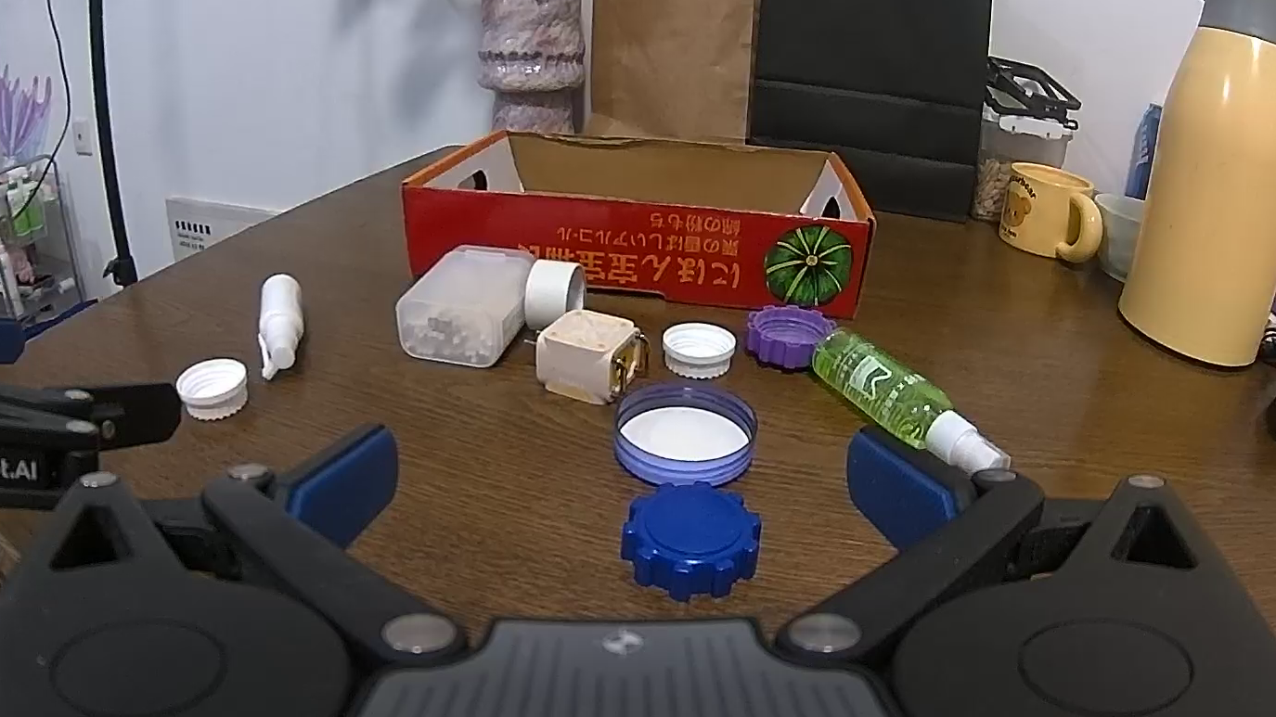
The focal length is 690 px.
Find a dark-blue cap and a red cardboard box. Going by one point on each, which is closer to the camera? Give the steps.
Dark-blue cap: at (687, 538), depth: about 24.2 cm
Red cardboard box: at (713, 224), depth: about 45.0 cm
Compare the depths: 24.2 < 45.0
Closer: dark-blue cap
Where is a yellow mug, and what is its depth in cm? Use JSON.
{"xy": [1052, 215], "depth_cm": 59.3}
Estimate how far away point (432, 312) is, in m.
0.380
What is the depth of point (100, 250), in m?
1.419
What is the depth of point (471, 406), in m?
0.351
